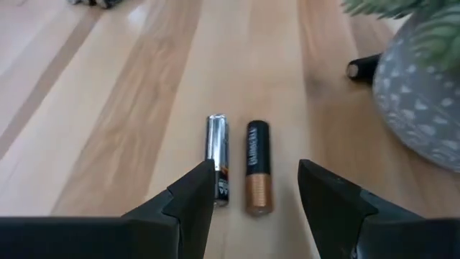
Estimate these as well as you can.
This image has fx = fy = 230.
Q: How far off are the gripper fingertips from the plant pot @ [424, 108]?
A: about 0.080 m
